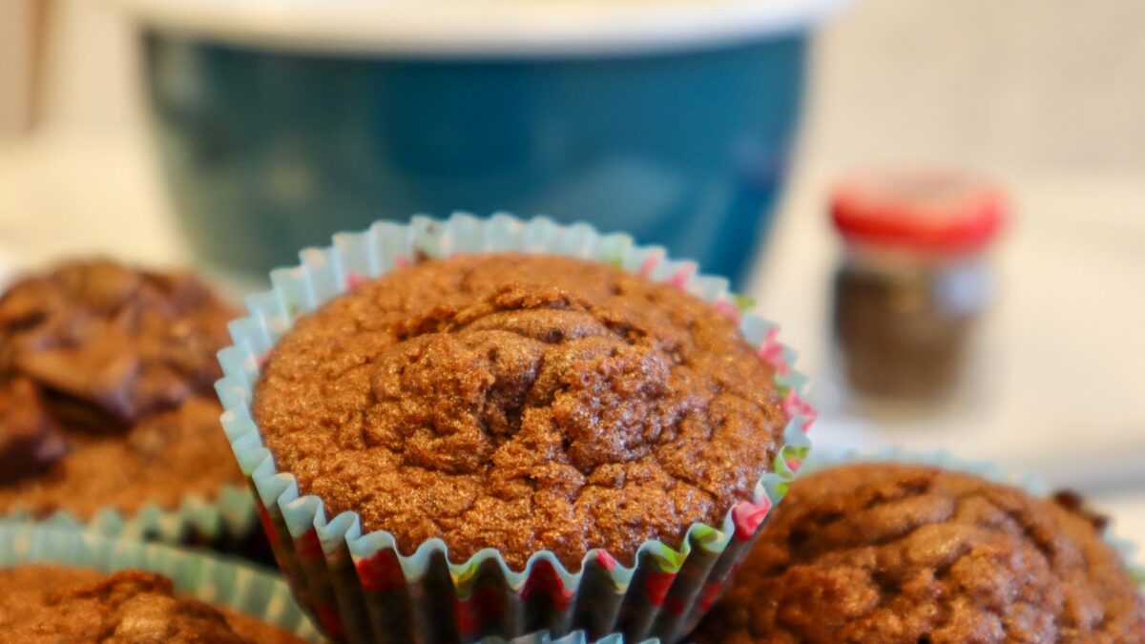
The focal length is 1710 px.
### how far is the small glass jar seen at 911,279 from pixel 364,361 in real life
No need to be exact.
Approx. 16 cm

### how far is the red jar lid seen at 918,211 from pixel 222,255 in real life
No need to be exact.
Approx. 15 cm

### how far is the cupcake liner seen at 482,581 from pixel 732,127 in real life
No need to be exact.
Approx. 16 cm

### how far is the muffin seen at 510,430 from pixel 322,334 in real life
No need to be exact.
Approx. 3 cm

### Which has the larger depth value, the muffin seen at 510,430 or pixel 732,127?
Pixel 732,127

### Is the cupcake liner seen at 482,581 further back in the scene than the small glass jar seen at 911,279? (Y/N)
N

